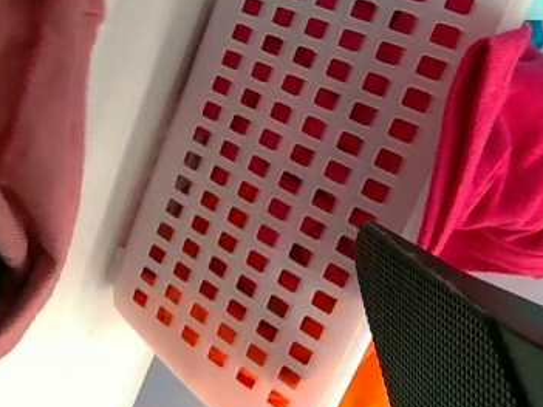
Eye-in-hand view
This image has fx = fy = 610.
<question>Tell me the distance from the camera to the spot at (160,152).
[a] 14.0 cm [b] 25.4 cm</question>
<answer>b</answer>
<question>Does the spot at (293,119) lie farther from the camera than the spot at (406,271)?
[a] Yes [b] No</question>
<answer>a</answer>
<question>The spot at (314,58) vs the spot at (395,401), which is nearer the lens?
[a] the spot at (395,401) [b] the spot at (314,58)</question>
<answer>a</answer>
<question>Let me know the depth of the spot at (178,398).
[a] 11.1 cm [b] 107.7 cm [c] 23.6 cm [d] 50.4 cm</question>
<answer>d</answer>
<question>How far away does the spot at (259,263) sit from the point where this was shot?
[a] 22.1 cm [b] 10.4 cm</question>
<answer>a</answer>
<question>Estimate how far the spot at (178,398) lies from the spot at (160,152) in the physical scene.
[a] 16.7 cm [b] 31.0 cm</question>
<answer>b</answer>
